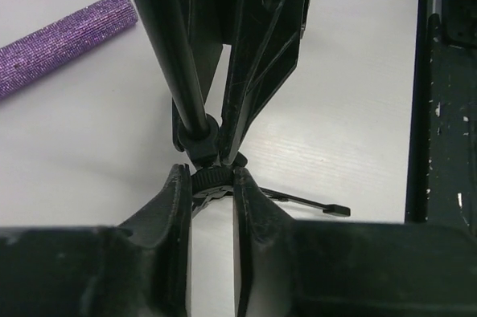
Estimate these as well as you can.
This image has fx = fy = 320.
Work out how far left or right the purple glitter microphone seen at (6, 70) is from the claw. Give it in centimetres.

19.8 centimeters left

What distance separates the purple glitter microphone from the camera? Give it in centimetres.

approximately 29.6 centimeters

